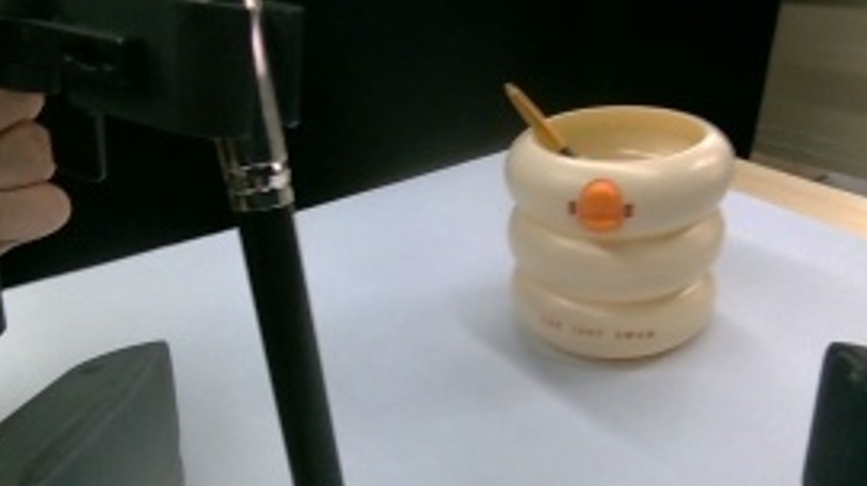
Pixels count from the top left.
Depth of the cup from the viewer in inches?
11.2
Not the length, the width: how wide is the cup in inches?
3.8
